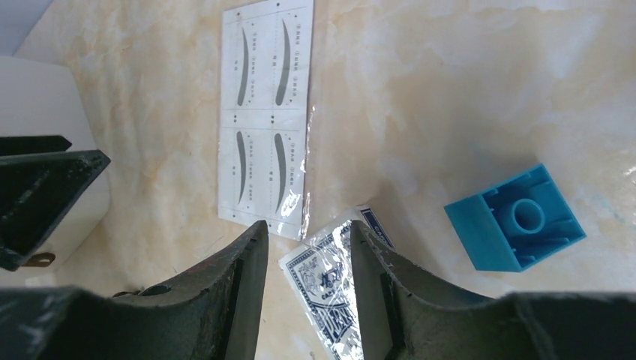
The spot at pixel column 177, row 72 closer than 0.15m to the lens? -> No
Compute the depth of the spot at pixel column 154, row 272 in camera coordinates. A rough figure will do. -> That's 32cm.
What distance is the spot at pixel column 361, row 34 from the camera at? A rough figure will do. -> That's 17cm.
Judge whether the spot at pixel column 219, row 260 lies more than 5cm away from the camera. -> Yes
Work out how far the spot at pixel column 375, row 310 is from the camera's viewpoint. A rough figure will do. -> That's 9cm.
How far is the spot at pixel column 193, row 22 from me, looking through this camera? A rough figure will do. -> That's 25cm.
